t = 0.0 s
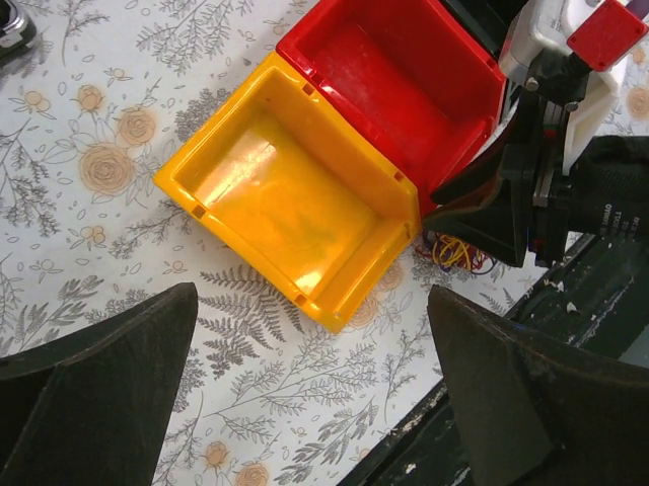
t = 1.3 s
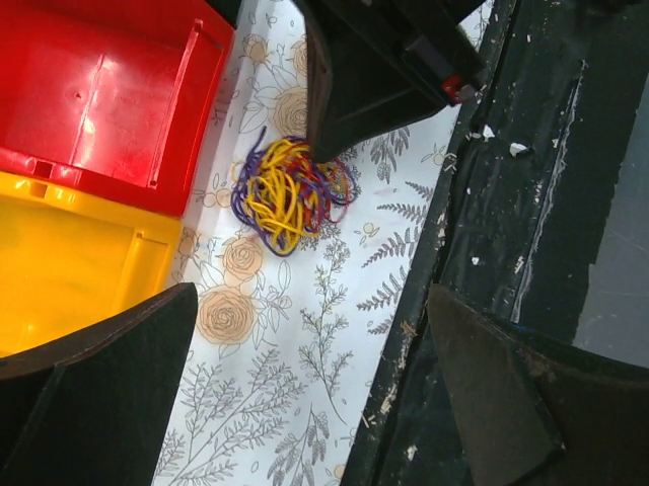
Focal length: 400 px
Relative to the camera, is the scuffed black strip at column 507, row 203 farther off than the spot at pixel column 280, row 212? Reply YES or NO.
YES
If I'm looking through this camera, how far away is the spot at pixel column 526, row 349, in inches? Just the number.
3.3
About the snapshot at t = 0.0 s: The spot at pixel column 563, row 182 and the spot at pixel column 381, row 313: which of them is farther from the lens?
spot at pixel column 381, row 313
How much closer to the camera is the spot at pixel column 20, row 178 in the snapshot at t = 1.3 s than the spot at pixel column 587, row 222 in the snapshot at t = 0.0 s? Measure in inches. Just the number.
1.6
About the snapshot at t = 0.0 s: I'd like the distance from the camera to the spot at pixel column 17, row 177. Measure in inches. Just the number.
11.5
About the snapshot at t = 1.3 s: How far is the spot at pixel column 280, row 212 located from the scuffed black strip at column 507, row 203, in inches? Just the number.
7.1
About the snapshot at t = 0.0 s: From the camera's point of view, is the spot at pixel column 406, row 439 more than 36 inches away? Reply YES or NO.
NO
